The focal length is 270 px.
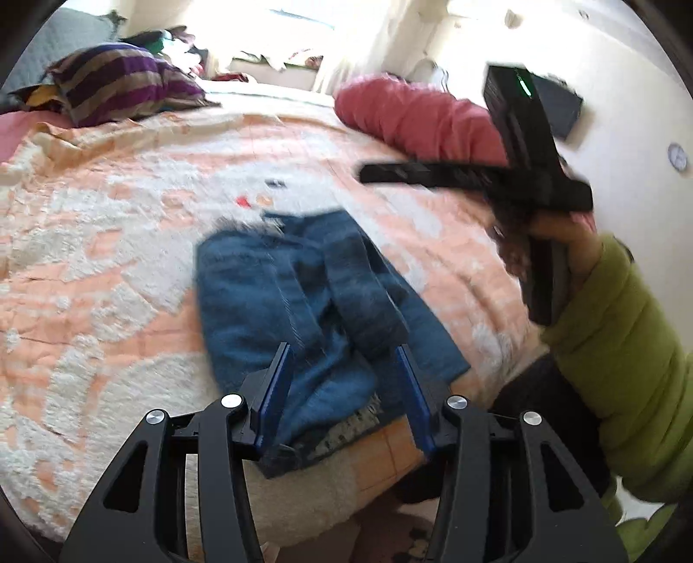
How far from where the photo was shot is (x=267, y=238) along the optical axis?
0.739 ft

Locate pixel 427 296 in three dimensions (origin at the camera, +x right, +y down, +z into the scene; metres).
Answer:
(0.092, 0.012, 0.285)

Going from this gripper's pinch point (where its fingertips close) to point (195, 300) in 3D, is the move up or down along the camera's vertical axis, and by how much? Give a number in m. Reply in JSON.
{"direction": "up", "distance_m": 0.023}

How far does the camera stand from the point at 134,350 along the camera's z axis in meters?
0.144

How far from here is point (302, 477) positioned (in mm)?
138

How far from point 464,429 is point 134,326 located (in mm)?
217

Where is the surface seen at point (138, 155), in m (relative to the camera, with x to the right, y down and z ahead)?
(-0.382, -0.242, 0.339)

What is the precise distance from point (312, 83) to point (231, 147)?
2750 millimetres

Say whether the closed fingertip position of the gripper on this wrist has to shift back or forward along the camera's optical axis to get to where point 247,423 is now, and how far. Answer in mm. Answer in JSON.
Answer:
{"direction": "back", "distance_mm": 60}

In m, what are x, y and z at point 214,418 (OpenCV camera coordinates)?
(-0.039, 0.040, 0.066)

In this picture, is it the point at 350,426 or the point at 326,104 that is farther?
the point at 326,104

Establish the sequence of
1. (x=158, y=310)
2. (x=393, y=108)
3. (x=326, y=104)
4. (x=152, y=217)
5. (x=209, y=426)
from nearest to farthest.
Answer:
1. (x=209, y=426)
2. (x=158, y=310)
3. (x=152, y=217)
4. (x=393, y=108)
5. (x=326, y=104)

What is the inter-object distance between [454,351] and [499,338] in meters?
0.120

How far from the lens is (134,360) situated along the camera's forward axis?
13.8cm

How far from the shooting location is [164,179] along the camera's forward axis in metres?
0.313

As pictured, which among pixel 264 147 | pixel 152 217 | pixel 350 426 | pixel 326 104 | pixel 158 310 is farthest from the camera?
pixel 326 104

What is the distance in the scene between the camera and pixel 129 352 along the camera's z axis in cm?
14.1

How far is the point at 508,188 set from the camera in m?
0.127

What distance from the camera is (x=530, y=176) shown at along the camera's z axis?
11.9 centimetres

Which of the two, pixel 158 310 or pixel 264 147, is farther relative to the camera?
pixel 264 147

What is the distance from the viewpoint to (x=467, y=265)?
376mm

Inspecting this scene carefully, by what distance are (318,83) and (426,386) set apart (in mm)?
3225

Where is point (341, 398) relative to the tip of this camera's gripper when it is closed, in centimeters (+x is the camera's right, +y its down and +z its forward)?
(-0.1, 2.7, 0.6)

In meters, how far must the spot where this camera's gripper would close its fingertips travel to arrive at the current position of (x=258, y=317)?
0.061

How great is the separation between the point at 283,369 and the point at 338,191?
1.278 feet

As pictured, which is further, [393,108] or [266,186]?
[393,108]

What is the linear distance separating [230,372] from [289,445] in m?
0.055
